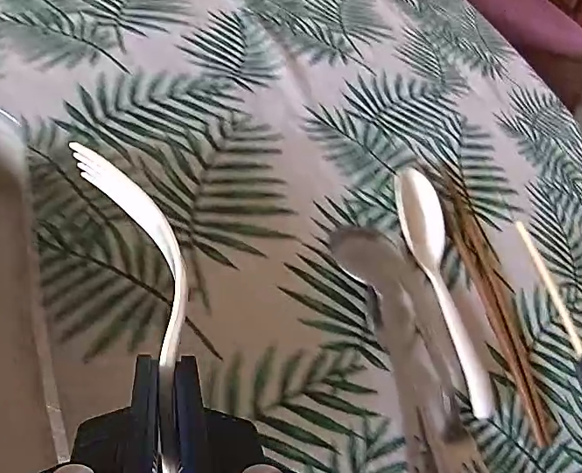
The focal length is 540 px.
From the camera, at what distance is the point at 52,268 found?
0.239m

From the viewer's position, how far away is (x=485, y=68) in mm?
526

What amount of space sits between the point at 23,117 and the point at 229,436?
0.270 metres

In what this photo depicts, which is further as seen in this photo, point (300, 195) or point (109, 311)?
point (300, 195)

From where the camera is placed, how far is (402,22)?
524 mm

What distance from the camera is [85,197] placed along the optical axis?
270mm

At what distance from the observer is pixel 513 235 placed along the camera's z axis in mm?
371

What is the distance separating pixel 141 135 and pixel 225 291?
0.113 metres

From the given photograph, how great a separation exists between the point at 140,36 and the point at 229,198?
0.165 m

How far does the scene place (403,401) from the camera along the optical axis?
260 mm

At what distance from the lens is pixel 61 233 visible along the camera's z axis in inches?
9.90

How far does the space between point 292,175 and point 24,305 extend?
0.176m

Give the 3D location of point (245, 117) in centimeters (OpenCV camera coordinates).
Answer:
(-2.9, -7.8, 34.9)

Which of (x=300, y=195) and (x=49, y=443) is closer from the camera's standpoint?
(x=49, y=443)

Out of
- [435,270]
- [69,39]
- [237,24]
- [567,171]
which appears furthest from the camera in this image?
[567,171]

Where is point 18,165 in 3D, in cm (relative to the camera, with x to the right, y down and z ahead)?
(-13.1, -3.5, 23.5)

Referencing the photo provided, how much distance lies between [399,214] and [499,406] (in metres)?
0.127

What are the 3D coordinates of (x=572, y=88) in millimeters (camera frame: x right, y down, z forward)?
(727, -358, 1189)

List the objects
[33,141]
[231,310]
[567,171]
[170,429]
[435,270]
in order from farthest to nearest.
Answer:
[567,171], [435,270], [33,141], [231,310], [170,429]

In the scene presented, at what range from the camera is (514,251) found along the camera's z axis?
0.360 metres

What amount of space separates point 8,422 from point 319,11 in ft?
1.427

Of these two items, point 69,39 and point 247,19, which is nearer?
point 69,39

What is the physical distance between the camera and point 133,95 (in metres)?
0.329
